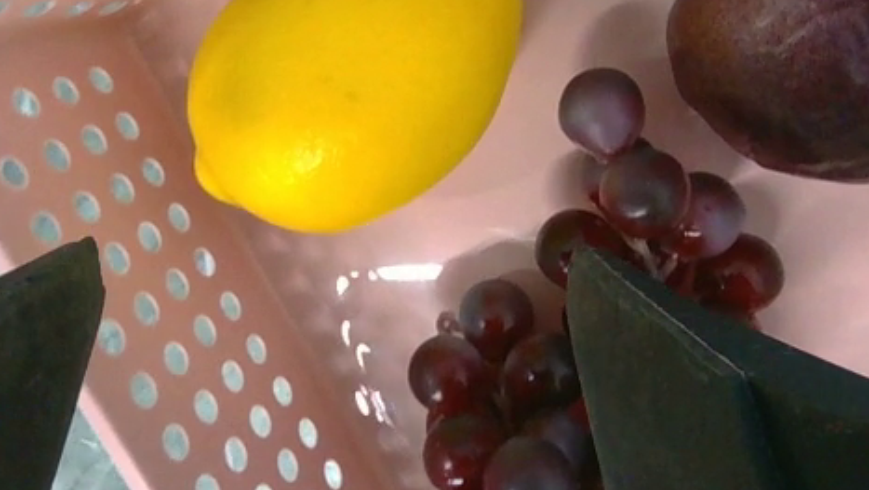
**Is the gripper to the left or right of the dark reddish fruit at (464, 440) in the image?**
left

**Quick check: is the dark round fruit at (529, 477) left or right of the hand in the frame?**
right

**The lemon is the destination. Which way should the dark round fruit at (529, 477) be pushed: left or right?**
left

